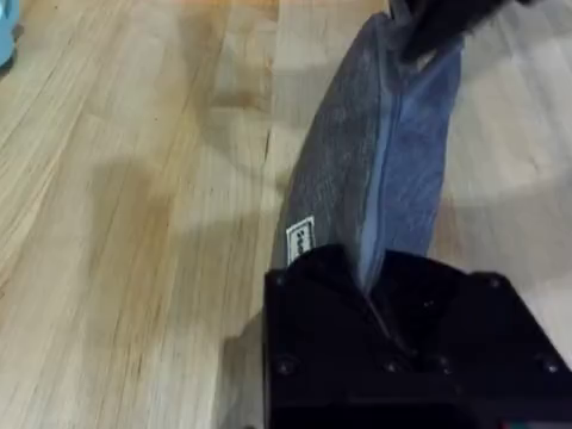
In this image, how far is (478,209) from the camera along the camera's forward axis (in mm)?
321

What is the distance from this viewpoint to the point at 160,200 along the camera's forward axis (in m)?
0.277

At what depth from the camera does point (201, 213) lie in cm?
27.7

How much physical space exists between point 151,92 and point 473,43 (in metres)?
0.310

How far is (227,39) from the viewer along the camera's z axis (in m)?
0.377

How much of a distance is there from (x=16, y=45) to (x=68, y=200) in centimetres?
16.0

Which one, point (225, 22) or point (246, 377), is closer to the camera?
point (246, 377)

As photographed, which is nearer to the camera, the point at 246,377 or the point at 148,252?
the point at 246,377

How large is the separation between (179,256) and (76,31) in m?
0.228

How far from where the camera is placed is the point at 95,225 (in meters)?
0.260

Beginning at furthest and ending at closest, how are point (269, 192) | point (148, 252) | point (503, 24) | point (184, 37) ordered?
point (503, 24)
point (184, 37)
point (269, 192)
point (148, 252)

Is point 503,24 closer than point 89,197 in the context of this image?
No

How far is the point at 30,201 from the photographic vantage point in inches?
10.23

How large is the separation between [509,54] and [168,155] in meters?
0.345

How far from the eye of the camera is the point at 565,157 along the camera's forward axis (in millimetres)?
367

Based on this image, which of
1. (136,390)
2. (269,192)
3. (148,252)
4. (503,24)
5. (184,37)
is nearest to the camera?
(136,390)

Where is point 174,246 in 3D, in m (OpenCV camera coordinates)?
(-0.068, 0.019, 0.262)

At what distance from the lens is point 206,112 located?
0.326 meters

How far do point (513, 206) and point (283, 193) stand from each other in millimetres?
169

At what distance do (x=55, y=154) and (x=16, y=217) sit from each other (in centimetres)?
5.2

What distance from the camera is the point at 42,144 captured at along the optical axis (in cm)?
28.5

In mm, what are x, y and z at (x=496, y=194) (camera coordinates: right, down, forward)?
(154, -14, 332)

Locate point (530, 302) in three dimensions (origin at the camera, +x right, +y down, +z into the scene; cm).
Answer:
(15.4, 5.6, 28.6)
